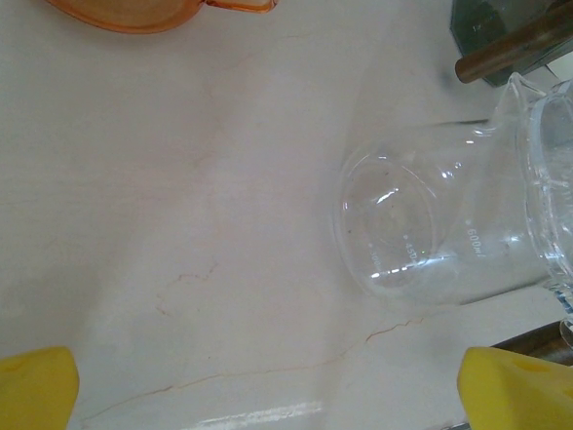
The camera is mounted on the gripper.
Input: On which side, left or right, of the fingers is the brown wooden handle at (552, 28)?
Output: Right.
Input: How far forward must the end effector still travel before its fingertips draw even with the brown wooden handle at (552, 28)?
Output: 19.7 cm.
